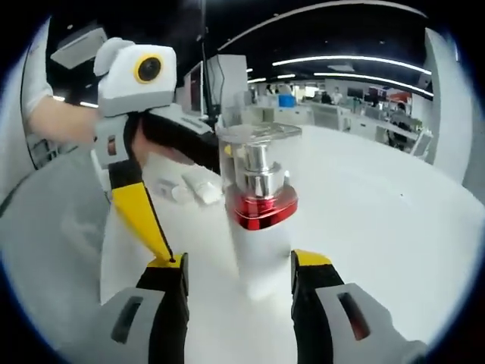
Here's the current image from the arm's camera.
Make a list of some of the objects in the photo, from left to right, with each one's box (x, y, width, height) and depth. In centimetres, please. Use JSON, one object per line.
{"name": "white tube", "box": [183, 168, 40, 37], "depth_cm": 31.6}
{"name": "white red spray bottle", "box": [217, 123, 85, 177], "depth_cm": 7.5}
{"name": "blue box", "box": [278, 95, 18, 13], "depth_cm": 269.2}

